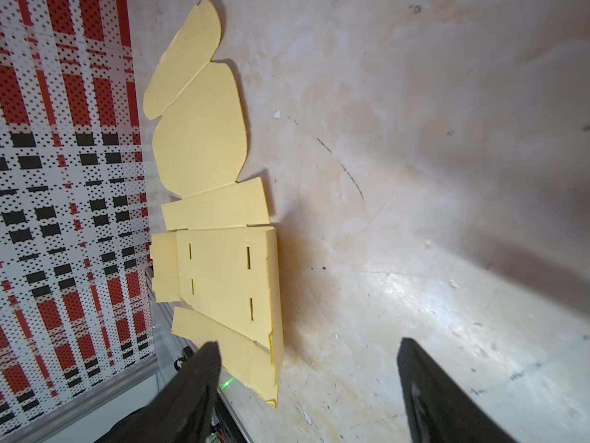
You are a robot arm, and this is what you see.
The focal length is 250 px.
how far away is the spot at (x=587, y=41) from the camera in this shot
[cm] 7.2 cm, roughly.
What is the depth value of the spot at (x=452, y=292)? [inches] The camera is 4.6 in from the spot at (x=452, y=292).
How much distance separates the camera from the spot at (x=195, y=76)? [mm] Estimated at 245 mm.
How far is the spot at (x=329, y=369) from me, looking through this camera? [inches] The camera is 7.7 in from the spot at (x=329, y=369).
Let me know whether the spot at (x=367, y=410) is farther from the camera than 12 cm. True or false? true
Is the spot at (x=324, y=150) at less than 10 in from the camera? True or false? true
